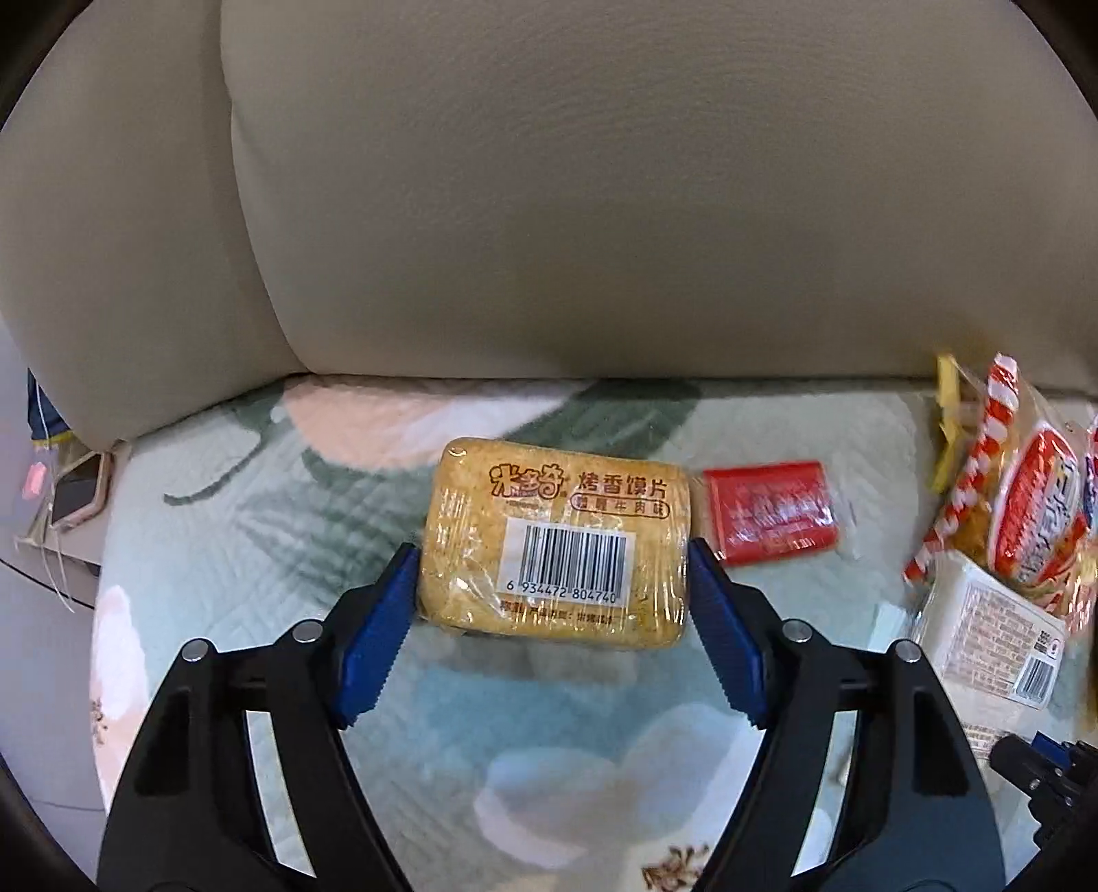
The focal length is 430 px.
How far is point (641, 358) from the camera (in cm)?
13.9
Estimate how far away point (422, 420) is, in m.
0.156
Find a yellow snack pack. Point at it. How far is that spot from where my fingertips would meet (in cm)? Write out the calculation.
Where the fingertips would meet: at (548, 552), depth ≈ 13.1 cm
Yellow snack pack: at (543, 543), depth ≈ 10.3 cm
Ahead = object depth - fingertip depth = 10.3 - 13.1 = -2.8 cm
Right of the fingertips ≈ -0.1 cm
Down from the fingertips ≈ -1.0 cm
Distance = sqrt(ahead^2 + right^2 + down^2) = sqrt((-2.8)^2 + (-0.1)^2 + (-1.0)^2) = 3.0 cm
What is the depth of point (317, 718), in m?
0.048
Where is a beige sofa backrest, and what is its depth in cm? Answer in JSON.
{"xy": [241, 193], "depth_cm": 8.1}
